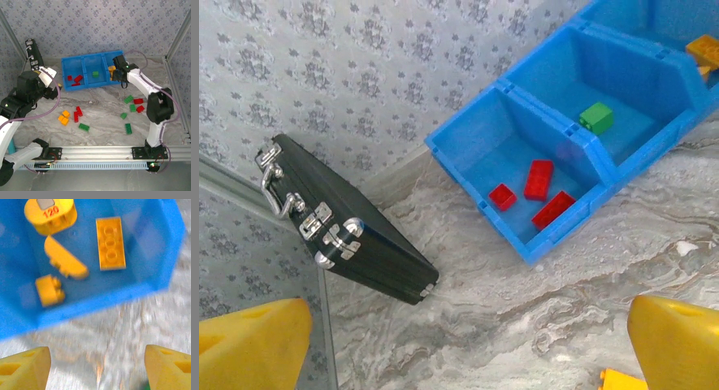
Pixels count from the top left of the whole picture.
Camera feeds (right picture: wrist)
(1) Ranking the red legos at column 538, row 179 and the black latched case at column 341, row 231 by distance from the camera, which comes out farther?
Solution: The red legos, I'd say.
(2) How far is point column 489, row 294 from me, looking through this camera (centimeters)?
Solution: Its depth is about 46 centimeters.
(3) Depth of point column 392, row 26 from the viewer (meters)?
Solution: The depth is 0.51 meters.
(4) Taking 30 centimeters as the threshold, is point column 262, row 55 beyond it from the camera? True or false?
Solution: True
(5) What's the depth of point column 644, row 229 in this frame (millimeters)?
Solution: Its depth is about 416 millimeters.
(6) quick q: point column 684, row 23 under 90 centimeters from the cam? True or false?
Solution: True
